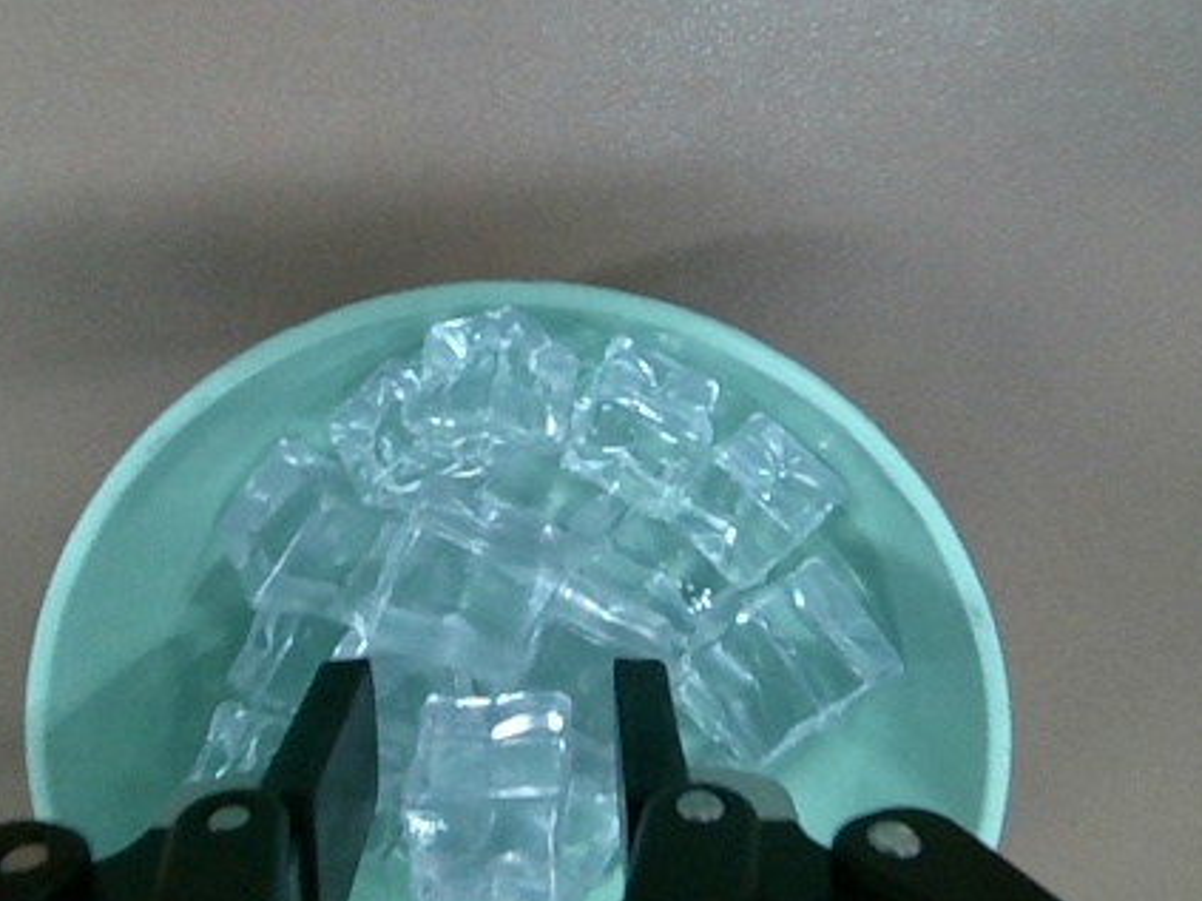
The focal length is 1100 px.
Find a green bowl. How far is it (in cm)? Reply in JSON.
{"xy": [143, 621], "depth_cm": 16.6}
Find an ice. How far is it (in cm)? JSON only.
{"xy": [643, 427], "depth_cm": 17.3}
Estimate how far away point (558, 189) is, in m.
0.191
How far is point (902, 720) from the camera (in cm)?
16.6
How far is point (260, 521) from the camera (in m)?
0.176
